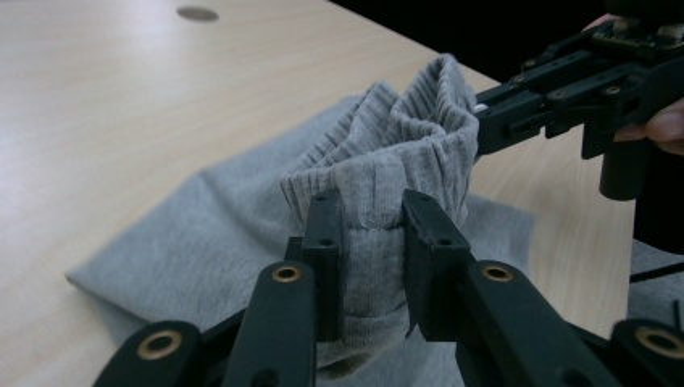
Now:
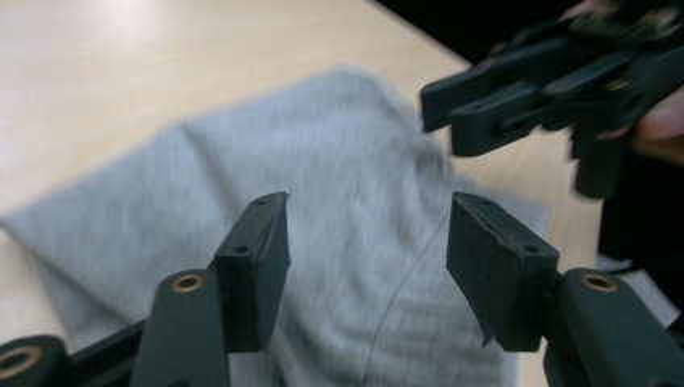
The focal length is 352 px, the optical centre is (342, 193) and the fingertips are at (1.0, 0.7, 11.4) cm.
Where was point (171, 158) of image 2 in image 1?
[195, 201]
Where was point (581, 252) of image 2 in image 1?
[615, 254]
